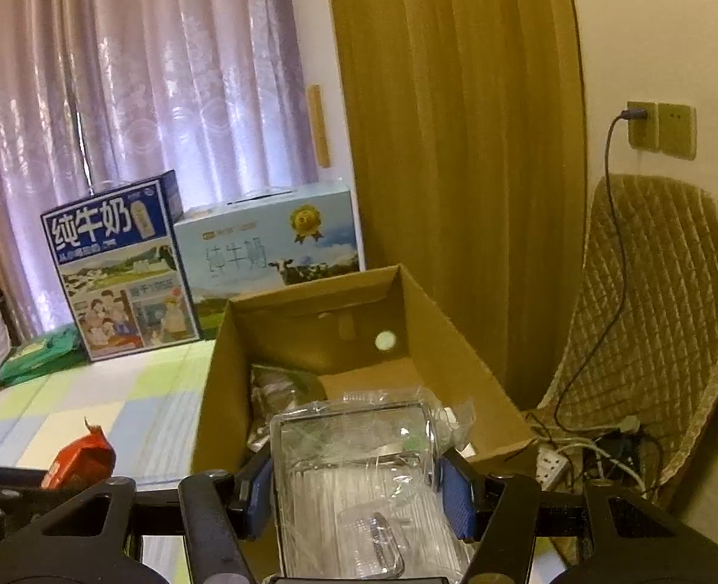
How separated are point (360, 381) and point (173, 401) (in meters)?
0.256

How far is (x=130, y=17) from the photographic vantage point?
49.71 inches

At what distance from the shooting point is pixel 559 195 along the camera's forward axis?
2.894 feet

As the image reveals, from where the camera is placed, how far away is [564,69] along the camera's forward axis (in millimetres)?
784

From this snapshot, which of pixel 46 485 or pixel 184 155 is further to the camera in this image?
pixel 184 155

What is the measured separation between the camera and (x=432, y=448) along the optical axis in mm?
125

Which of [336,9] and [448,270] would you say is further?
[448,270]

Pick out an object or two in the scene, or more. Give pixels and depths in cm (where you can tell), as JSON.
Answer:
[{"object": "quilted chair", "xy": [661, 314], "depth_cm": 62.4}, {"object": "trailing cable", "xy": [618, 237]}]

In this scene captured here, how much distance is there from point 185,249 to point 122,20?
1.250 metres

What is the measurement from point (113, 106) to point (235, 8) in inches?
21.61

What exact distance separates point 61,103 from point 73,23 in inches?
12.17

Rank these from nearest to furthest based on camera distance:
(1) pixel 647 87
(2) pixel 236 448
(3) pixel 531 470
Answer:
(3) pixel 531 470 < (2) pixel 236 448 < (1) pixel 647 87

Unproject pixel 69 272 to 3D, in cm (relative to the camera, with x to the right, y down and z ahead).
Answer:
(-47.2, -4.4, 63.4)

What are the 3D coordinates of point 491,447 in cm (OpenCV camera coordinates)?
(10.1, 11.5, 31.9)

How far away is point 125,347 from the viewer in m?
0.698

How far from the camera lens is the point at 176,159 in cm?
149.1

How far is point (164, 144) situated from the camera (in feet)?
4.830

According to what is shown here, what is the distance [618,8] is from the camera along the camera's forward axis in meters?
0.622
